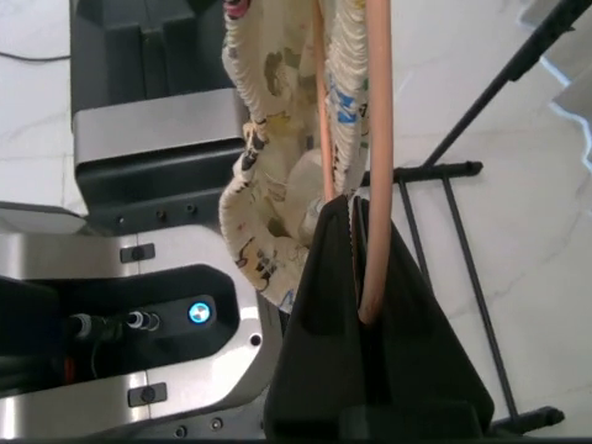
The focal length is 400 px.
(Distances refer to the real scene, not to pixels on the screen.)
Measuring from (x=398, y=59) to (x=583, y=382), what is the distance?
111.1cm

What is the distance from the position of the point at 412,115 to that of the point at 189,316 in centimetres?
111.3

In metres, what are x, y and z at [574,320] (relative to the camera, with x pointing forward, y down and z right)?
(1.080, 0.280, 0.793)

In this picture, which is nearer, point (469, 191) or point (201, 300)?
point (201, 300)

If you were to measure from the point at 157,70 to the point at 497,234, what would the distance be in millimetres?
1079

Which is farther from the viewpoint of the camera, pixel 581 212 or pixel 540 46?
pixel 581 212

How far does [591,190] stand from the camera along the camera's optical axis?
1.22 metres

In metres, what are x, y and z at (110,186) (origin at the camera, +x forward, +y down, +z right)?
(0.340, -0.029, -0.155)

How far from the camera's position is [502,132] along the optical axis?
1.26 metres

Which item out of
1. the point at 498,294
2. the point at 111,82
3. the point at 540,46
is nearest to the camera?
the point at 111,82

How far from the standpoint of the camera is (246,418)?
0.969 ft

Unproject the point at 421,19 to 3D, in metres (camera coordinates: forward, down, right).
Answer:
(1.380, -0.720, 0.444)

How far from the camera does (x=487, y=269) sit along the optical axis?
3.620ft

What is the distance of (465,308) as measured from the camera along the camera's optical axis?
1.06 meters

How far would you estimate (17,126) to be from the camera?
1.06m

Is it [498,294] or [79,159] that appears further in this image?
[498,294]

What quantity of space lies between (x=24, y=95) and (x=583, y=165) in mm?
1687

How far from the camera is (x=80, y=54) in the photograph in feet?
1.18

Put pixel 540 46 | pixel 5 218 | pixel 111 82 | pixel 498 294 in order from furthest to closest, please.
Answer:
1. pixel 498 294
2. pixel 540 46
3. pixel 111 82
4. pixel 5 218

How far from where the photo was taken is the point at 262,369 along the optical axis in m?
0.30

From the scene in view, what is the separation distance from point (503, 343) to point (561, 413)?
0.21 m

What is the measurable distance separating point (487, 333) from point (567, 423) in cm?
30.3

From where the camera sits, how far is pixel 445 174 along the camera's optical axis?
1.17 meters
